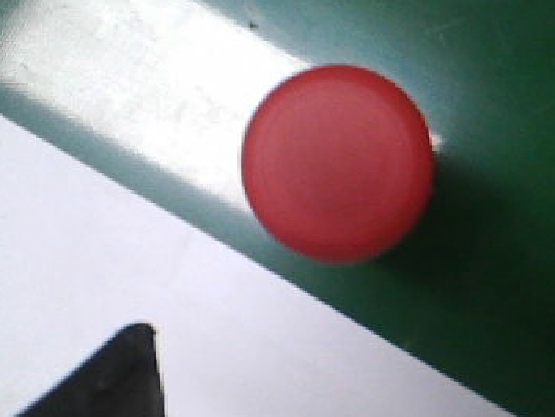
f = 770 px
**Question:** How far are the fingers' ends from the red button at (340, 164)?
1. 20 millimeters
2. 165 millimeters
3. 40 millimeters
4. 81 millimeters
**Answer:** 3

